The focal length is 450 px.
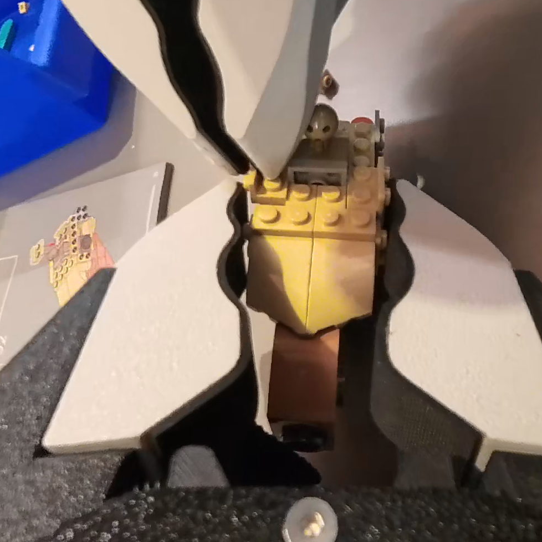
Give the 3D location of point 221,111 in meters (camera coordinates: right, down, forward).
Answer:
(-0.011, -0.037, 0.100)

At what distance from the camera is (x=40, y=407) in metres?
0.072

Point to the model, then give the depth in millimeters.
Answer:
(313, 261), 112 millimeters

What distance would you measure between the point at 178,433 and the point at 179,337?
0.054 feet

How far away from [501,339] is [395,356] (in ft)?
0.063

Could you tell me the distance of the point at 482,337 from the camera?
75 millimetres

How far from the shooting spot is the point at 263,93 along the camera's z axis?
92 millimetres

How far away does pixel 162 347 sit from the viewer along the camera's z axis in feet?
0.259

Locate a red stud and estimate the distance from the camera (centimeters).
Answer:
(364,121), 13.2 centimeters

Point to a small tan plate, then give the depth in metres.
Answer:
(269, 190), 0.119 metres

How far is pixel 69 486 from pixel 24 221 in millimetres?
250

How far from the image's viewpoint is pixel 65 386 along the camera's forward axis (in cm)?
7.4

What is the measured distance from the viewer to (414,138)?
0.160m

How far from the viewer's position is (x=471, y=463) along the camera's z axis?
64mm

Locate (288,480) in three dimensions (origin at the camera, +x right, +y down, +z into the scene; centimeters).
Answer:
(0.7, 6.5, 15.1)

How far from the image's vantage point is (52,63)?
8.77 inches
